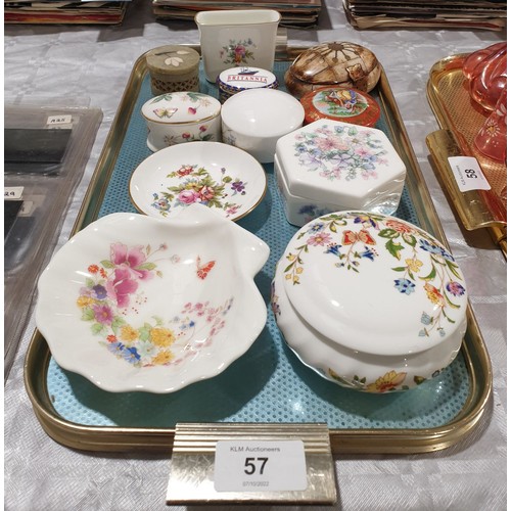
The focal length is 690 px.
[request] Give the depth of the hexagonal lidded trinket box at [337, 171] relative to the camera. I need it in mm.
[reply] 533 mm
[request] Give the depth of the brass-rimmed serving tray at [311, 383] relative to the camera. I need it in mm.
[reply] 469 mm
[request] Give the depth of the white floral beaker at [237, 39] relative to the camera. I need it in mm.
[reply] 679 mm
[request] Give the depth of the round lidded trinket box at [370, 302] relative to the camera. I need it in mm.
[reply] 431 mm
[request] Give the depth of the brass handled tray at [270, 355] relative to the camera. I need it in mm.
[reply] 482 mm
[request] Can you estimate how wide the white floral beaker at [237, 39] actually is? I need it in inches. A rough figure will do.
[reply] 3 in
